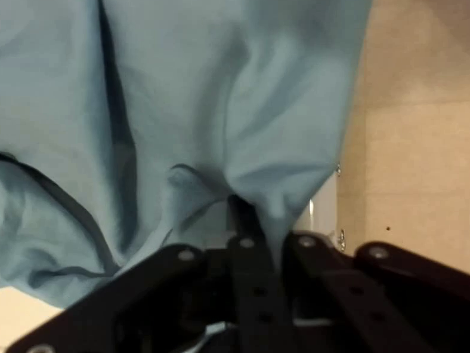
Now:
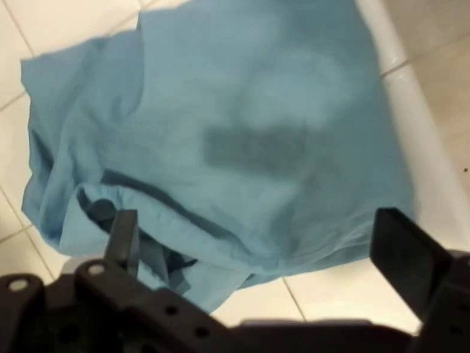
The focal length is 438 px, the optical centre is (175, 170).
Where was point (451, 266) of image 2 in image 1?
on the gripper
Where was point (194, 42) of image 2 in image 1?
[29, 104]
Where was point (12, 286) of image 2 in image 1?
on the gripper
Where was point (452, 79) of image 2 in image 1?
[414, 140]
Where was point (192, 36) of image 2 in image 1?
[27, 96]
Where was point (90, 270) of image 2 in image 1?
on the gripper
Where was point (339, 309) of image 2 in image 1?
out of view
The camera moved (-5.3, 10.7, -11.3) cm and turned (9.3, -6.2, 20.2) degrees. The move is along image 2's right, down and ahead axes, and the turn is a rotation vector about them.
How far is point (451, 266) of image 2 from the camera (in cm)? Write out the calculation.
Same point in image 1: it moves with the camera, so can't triangulate
Depth by eye ≈ 11.6 cm
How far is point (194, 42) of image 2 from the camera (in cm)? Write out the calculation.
Same point in image 1: (29, 104)
Lens distortion: small
Without the rotation = (29, 104) rotated by (-9.3, 6.2, -20.2) degrees = (78, 220)
Shift in y = 220 - 42 = 178 px
Pixels from centre = 220 - 170 = 50 px
Depth = (focal length × move down - pixels from centre × move ahead) / shift = (438 × 10.7 - 50 × (-11.3)) / 178 = (4686.6 - (-565)) / 178 = 5251.6 / 178 = 29.5 cm
